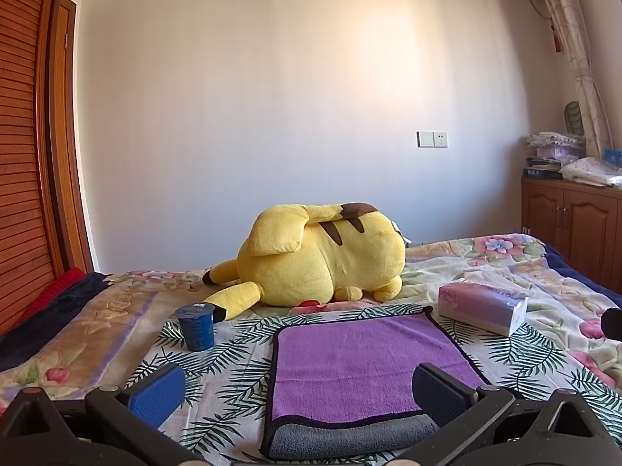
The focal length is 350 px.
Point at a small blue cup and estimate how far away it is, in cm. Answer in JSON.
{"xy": [196, 328], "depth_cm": 53.4}
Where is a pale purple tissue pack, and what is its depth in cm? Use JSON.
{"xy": [483, 307], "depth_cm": 53.0}
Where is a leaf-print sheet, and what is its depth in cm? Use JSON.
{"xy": [222, 378], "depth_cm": 47.2}
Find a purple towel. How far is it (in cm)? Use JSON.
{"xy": [360, 369], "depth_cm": 46.5}
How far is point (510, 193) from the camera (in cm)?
168.0
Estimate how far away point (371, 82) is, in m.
1.516
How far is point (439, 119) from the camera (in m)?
1.570
